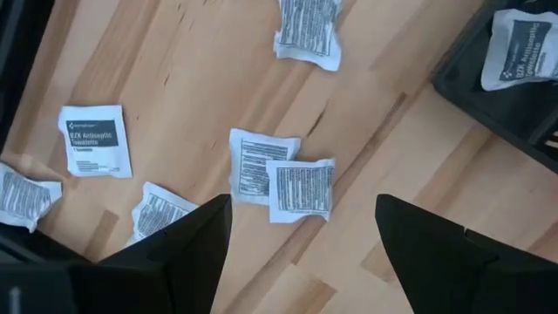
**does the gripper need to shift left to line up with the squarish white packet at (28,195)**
yes

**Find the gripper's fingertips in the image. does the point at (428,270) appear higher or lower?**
lower

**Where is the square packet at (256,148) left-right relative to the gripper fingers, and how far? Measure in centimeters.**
2.9 left

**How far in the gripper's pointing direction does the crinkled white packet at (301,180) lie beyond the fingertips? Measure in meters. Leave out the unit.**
0.093

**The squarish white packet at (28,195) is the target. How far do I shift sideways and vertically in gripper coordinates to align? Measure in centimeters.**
21.7 left and 5.0 down

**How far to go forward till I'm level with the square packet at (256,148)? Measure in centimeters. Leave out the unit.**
10.2

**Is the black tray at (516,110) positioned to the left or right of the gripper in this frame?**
right

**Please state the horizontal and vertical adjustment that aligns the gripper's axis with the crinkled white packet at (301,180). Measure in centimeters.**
0.4 right and 2.9 down

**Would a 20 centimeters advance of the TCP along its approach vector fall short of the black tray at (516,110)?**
no

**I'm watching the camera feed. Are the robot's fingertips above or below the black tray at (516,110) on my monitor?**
below

